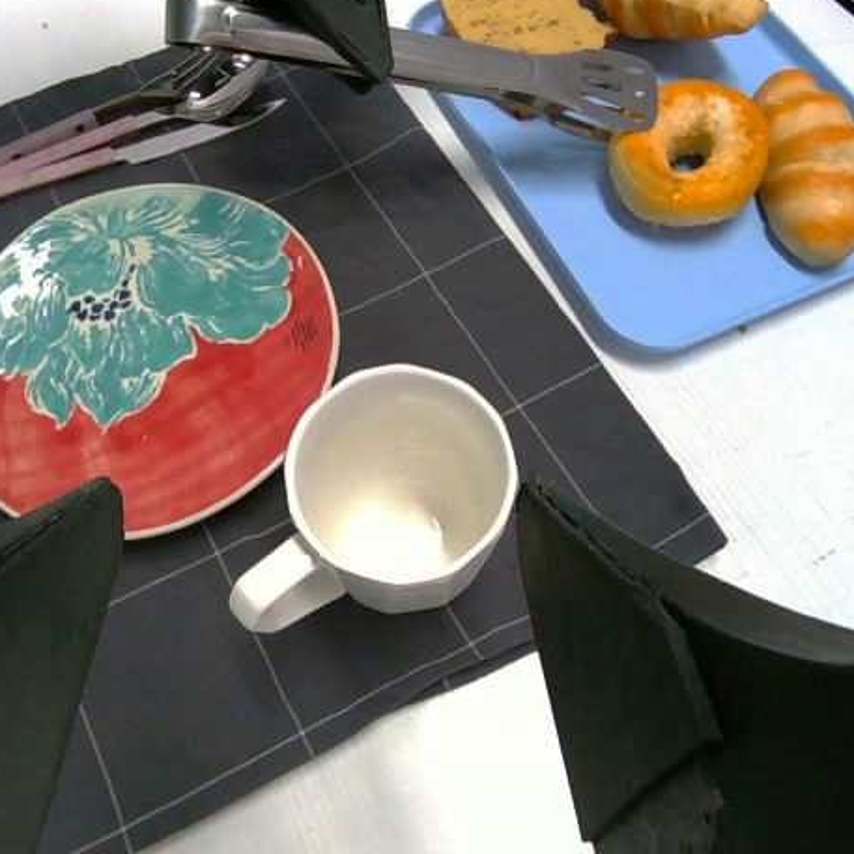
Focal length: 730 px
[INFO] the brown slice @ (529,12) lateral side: Right.
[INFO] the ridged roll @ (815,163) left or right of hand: Right.
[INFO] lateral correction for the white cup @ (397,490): Right.
